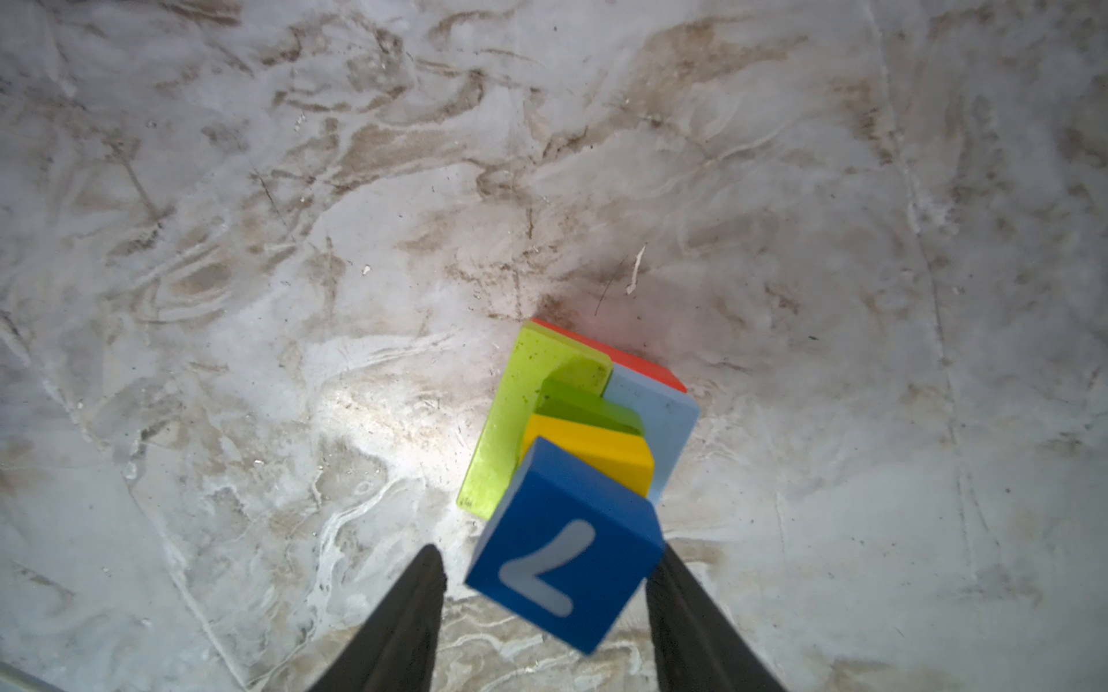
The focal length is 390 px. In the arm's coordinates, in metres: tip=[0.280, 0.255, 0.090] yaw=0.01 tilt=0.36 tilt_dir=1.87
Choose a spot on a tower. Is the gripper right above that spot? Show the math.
Tower: pixel (599, 448)
Spot straight below the gripper: (541, 564)
Gap right in the image: about 0.013 m
Gap up in the image: about 0.029 m
Image right, in the arm's axes = (cos(yaw), sin(yaw)) = (cos(0.01), sin(0.01)) = (1.000, 0.010)
Image up, in the arm's axes = (-sin(yaw), cos(yaw)) = (-0.010, 1.000)
Move = gap right * image right + gap up * image up = 0.013 * (1.000, 0.010) + 0.029 * (-0.010, 1.000) = (0.013, 0.029) m
New position = tip + move = (0.280, 0.255) + (0.013, 0.029) = (0.293, 0.284) m
Length of the move = sqrt(0.013^2 + 0.029^2) = 0.032 m
Lined up (within 0.02 m)? 0.032 >= 0.02, so no
